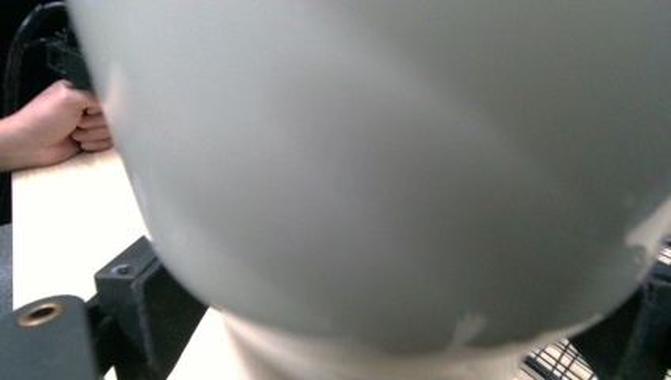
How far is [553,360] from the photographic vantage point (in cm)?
19.1

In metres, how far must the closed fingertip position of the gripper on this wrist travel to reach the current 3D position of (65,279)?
0.240

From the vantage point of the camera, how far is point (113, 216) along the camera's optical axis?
30.1 cm

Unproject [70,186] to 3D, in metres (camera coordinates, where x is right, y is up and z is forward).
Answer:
(-0.268, 0.004, 0.345)

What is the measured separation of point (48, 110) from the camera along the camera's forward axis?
0.352 m

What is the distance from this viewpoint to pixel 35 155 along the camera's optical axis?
36.4 centimetres

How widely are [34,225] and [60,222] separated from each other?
0.065ft

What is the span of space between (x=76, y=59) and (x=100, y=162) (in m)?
0.110

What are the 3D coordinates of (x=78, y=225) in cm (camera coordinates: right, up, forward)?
(-21.8, -3.0, 28.9)

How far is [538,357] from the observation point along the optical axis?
191 millimetres

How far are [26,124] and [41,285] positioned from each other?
21.0 centimetres

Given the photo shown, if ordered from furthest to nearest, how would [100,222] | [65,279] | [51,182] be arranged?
1. [51,182]
2. [100,222]
3. [65,279]

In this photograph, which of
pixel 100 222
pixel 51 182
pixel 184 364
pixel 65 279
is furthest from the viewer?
pixel 51 182

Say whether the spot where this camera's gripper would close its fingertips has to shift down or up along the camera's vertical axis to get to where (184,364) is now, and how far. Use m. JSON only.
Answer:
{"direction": "down", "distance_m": 0.089}

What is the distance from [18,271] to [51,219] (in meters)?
0.066

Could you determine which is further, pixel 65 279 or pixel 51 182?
pixel 51 182

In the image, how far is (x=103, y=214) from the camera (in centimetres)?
30.4

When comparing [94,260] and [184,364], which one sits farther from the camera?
[94,260]

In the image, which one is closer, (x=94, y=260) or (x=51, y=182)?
(x=94, y=260)

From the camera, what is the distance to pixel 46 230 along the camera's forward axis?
11.16 inches

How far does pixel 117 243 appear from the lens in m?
0.271

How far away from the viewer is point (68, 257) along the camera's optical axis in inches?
10.12

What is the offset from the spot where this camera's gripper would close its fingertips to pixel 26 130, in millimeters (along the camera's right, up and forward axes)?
(-324, 67, 237)

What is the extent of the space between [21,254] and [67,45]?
0.215 m

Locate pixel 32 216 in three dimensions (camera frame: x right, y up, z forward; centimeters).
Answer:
(-26.6, -2.3, 30.0)
